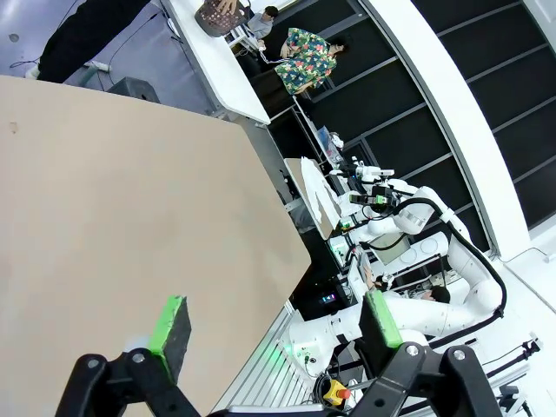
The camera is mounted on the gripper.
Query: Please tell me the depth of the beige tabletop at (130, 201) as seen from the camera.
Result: 49 cm or so.
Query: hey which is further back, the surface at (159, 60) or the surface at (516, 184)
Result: Looks like the surface at (516, 184).
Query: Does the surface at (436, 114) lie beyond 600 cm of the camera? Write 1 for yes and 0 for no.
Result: 0
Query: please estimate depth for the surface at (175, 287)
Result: 49 cm, roughly.
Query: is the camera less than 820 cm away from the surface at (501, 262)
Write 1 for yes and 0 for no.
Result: 1
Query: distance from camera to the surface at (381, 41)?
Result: It's about 405 cm away.
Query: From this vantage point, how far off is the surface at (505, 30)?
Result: About 328 cm.
